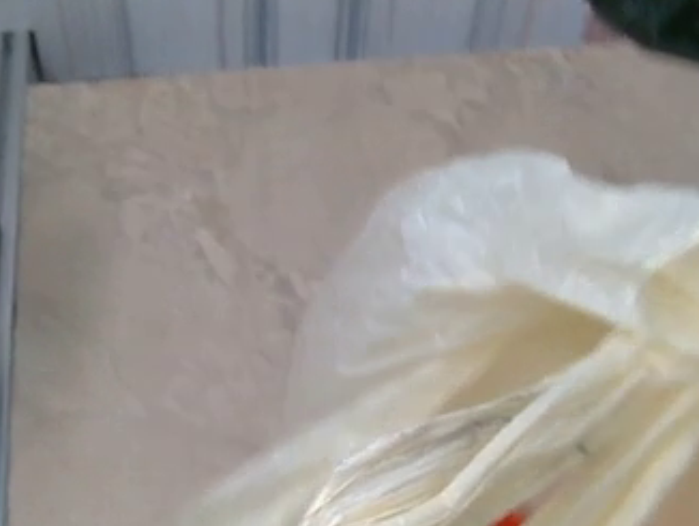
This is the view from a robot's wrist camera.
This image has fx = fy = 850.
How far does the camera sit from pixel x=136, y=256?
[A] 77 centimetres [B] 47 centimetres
[B] 47 centimetres
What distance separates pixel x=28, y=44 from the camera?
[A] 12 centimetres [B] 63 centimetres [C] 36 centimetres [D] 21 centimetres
[B] 63 centimetres
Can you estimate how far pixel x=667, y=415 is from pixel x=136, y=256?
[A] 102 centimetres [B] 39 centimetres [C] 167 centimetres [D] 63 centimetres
[B] 39 centimetres
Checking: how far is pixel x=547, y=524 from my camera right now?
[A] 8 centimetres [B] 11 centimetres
[B] 11 centimetres
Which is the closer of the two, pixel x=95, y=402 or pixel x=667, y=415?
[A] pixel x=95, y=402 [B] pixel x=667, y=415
[B] pixel x=667, y=415
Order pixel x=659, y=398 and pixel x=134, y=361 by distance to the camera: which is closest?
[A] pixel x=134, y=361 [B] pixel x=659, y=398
[B] pixel x=659, y=398
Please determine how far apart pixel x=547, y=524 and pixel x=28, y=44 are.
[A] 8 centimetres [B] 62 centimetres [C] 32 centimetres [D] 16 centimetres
[B] 62 centimetres
